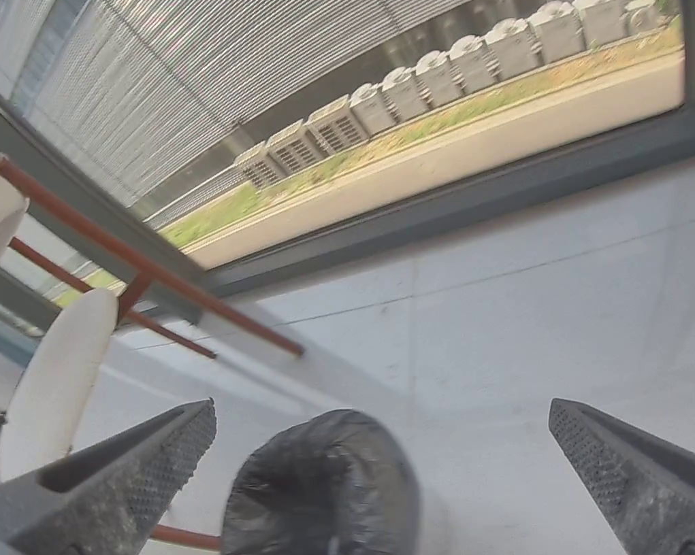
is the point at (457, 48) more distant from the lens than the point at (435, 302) No
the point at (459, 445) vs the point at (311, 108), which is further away The point at (311, 108)
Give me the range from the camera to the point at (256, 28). Approximately 0.530 m
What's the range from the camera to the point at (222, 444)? Approximately 0.807 m
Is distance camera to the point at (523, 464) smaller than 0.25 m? No
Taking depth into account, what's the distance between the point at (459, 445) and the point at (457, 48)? Approximately 0.656 m
